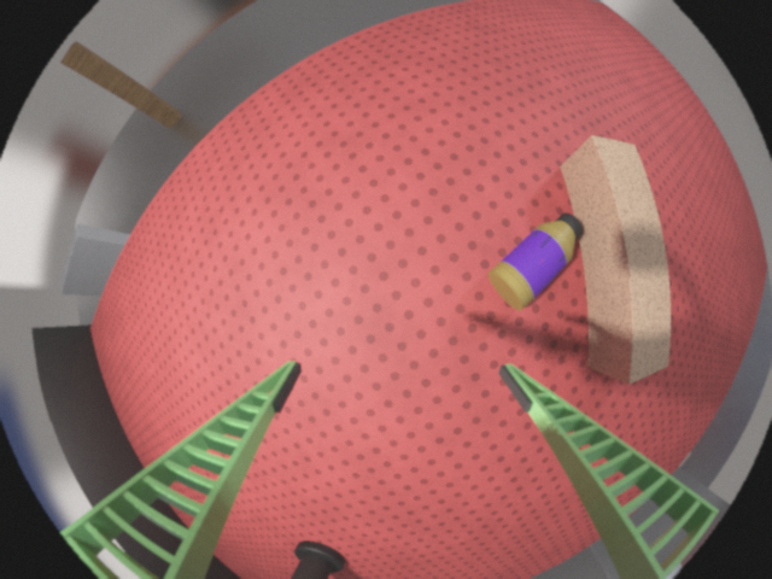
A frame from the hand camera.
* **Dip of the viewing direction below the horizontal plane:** 82°
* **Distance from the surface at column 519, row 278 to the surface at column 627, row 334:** 13 cm
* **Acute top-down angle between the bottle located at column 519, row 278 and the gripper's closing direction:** 41°
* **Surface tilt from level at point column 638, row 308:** 1°
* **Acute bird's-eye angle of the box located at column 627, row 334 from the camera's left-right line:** 84°
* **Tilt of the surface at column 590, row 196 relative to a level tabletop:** 90°
